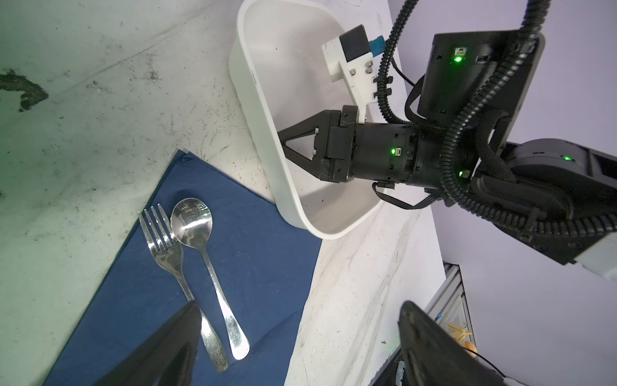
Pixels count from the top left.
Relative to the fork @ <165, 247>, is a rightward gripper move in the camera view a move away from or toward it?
away from
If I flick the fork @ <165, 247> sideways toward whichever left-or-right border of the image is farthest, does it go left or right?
right
